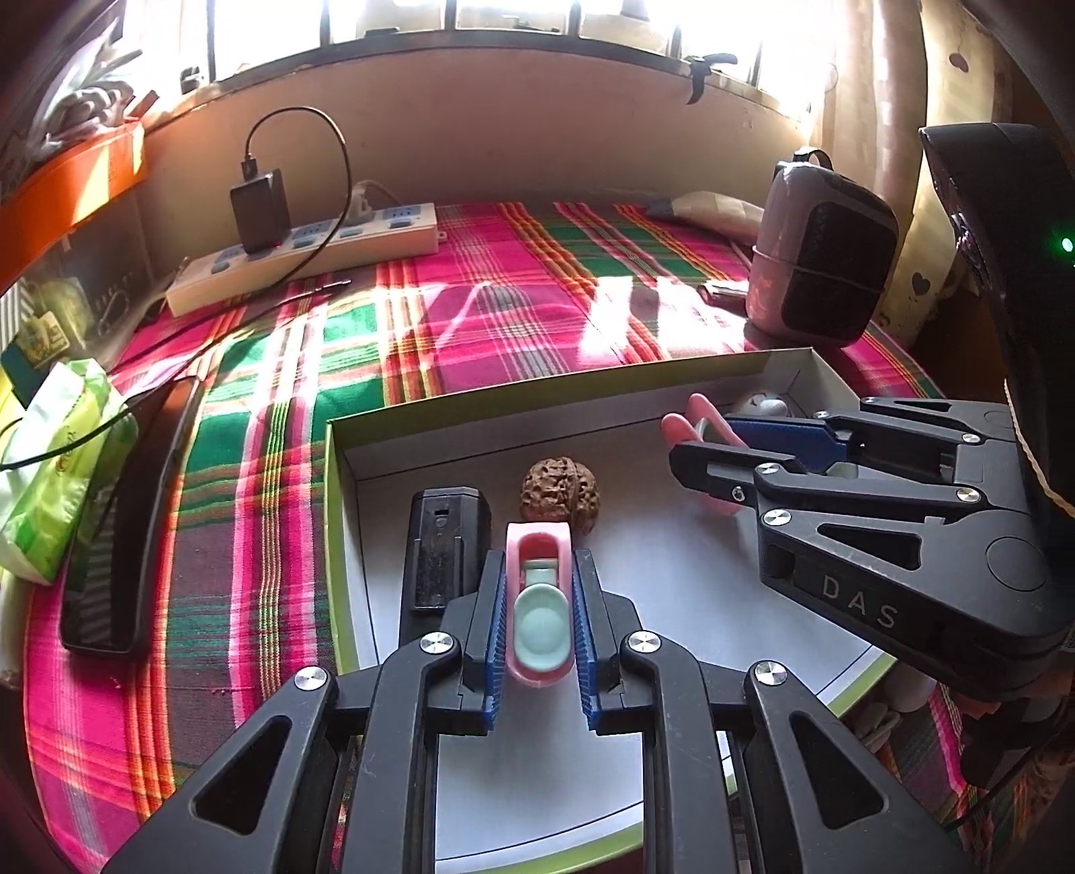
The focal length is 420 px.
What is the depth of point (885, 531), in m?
0.065
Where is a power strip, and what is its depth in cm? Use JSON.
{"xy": [303, 259], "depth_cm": 26.0}
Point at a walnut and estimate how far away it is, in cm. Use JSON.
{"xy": [562, 495], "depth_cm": 13.2}
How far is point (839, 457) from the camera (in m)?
0.119
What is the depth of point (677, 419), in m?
0.151
